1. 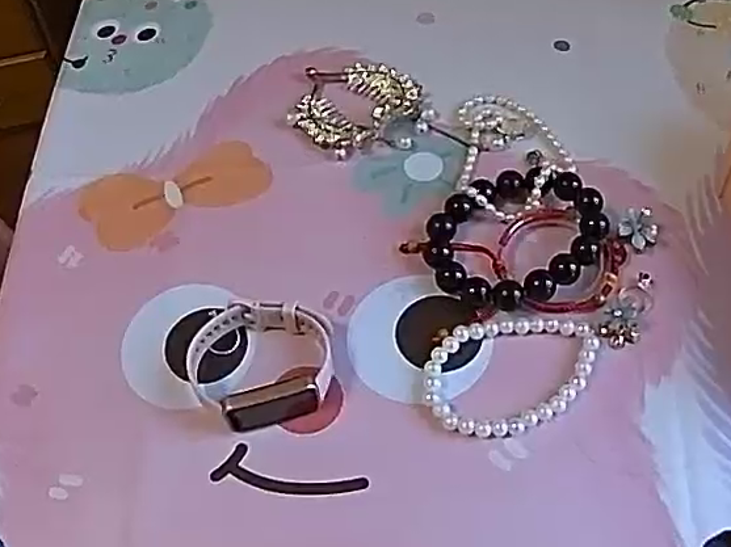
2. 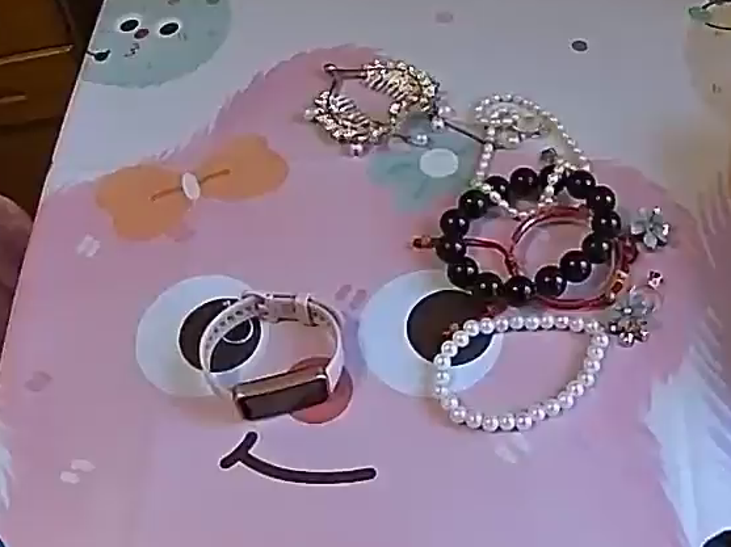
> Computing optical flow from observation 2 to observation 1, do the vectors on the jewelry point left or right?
Left
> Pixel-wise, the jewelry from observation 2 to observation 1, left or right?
Left
